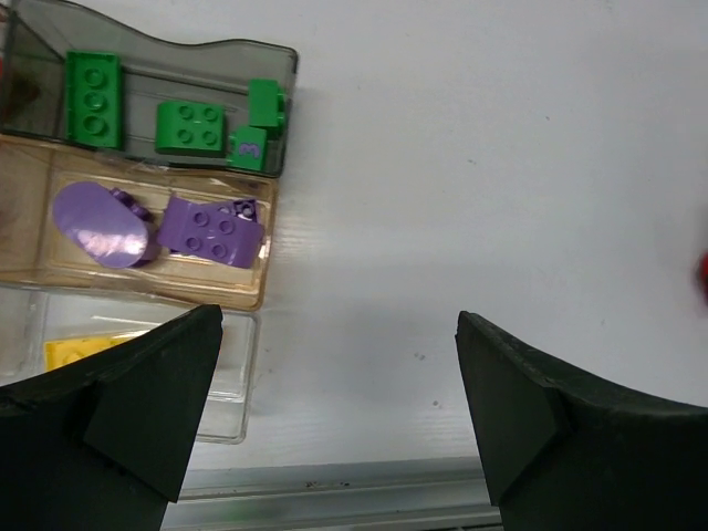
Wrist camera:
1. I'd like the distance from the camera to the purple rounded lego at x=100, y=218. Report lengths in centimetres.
27.1 cm
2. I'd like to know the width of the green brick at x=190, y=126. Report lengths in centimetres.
4.6 cm
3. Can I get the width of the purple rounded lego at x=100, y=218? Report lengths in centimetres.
4.5 cm
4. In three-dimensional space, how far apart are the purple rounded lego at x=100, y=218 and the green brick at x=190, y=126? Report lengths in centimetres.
8.4 cm
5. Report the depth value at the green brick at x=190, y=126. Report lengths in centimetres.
29.3 cm
